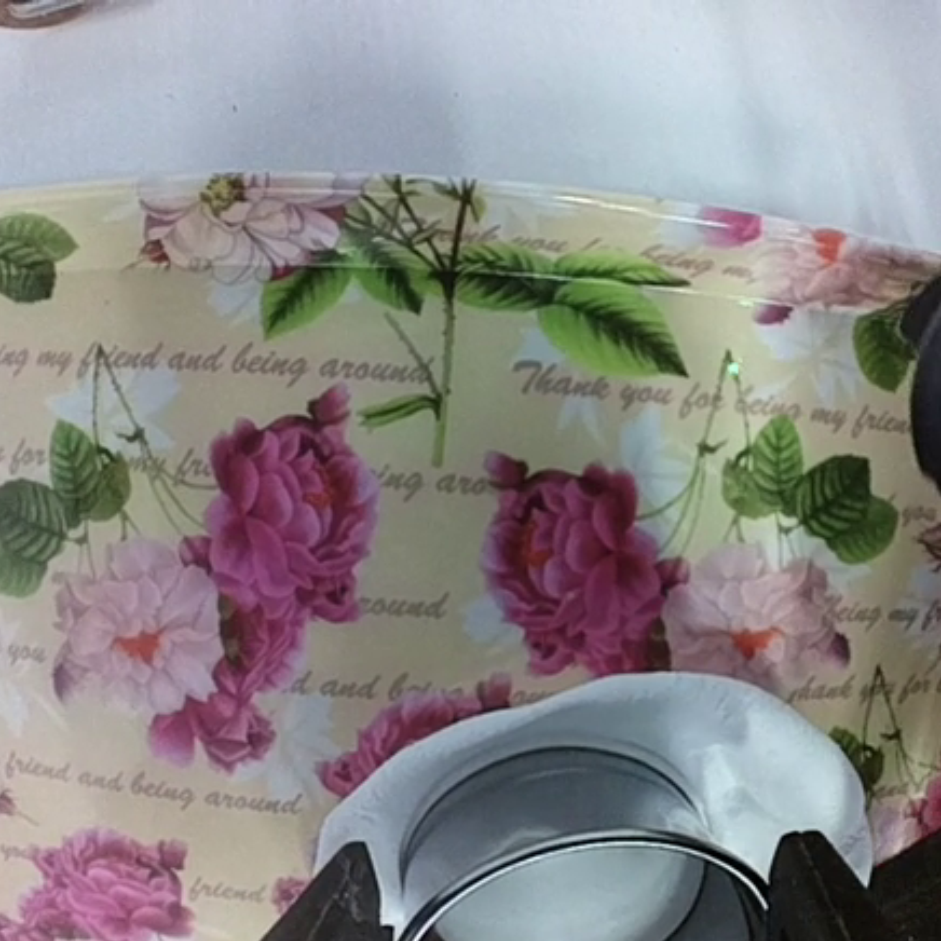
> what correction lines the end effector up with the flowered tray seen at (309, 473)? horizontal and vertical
The in-plane displacement between the gripper axis and the flowered tray amounts to 4.3 cm left and 4.4 cm up.
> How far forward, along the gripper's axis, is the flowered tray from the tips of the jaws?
In the gripper's forward direction, the gap from the tips to the flowered tray measures 3.9 cm.
